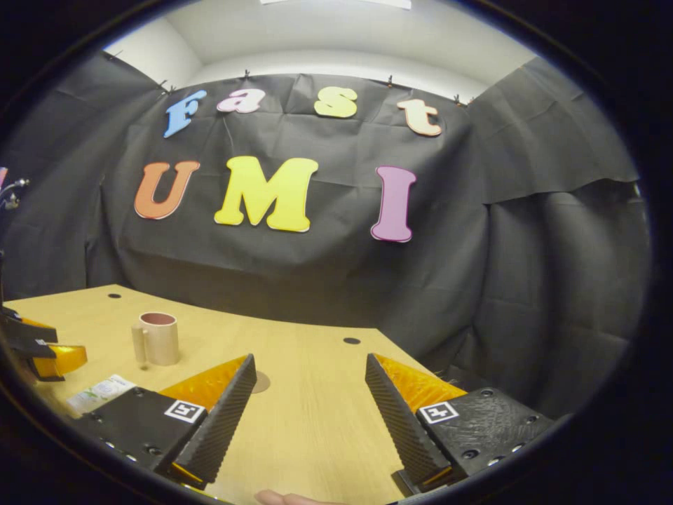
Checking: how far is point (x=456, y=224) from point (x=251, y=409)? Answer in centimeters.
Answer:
Approximately 91.1 cm.
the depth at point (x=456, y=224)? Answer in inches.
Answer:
Estimated at 31.5 in.
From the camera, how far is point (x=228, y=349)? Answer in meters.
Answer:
Maybe 0.434 m.
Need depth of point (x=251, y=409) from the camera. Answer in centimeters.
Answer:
Point (x=251, y=409) sits about 24.3 cm away.
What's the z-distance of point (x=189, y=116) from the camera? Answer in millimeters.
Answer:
That's 787 mm.
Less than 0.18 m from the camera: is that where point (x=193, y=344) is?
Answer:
no
